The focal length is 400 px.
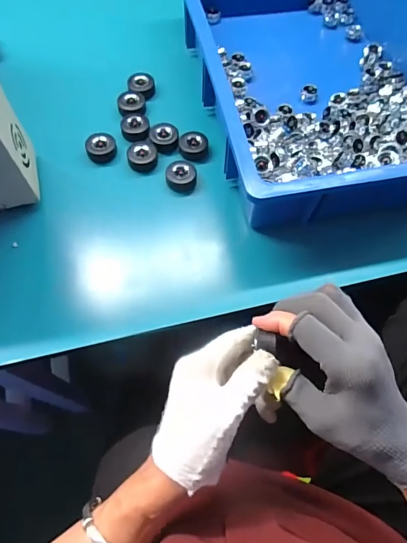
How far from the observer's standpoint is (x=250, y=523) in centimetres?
33.9

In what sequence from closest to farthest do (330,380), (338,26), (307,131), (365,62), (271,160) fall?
(330,380), (271,160), (307,131), (365,62), (338,26)

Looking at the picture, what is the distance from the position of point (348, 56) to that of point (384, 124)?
17.4cm

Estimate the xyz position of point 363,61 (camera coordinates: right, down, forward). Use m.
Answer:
(0.233, -0.306, 0.580)

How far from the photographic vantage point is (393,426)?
0.937 feet

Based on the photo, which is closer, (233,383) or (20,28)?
(233,383)

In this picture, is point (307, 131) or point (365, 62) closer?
point (307, 131)

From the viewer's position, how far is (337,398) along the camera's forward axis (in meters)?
0.293

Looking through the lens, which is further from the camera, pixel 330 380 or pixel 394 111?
pixel 394 111

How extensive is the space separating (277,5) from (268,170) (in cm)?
38.0

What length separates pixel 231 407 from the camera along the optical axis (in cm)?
29.8

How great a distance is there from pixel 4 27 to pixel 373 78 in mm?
541

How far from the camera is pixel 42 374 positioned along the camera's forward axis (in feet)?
2.886

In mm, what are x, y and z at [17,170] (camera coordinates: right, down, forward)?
(-195, -106, 418)

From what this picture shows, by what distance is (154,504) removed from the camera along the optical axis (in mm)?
300

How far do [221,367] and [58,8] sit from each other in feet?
2.067

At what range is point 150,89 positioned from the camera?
1.812ft

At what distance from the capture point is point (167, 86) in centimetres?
57.5

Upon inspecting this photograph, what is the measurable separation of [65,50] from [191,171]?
360 millimetres

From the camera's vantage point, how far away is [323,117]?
53.2 centimetres

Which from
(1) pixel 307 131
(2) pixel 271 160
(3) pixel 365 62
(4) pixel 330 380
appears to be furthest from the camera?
(3) pixel 365 62

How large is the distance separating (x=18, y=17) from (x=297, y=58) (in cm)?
42.9

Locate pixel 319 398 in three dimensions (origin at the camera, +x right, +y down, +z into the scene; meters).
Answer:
(0.088, 0.096, 0.301)
